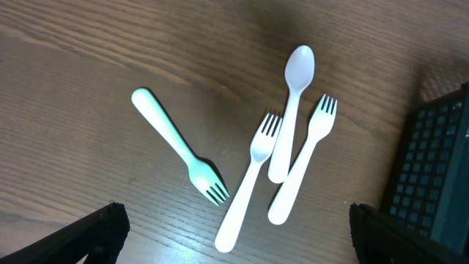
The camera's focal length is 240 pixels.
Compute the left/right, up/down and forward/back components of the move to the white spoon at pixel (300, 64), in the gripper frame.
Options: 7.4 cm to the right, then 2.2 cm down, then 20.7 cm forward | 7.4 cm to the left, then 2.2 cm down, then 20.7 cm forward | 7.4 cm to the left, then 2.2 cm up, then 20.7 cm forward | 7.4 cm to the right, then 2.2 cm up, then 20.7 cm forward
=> 7.4 cm to the right, then 2.2 cm up, then 20.7 cm forward
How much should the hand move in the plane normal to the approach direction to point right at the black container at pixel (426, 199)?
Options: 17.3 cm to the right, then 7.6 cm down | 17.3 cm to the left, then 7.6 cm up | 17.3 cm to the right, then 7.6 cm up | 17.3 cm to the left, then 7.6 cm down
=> 17.3 cm to the right, then 7.6 cm down
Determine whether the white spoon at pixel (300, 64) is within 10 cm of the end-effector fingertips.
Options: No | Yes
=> No
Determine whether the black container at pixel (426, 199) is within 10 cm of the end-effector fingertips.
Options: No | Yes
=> No
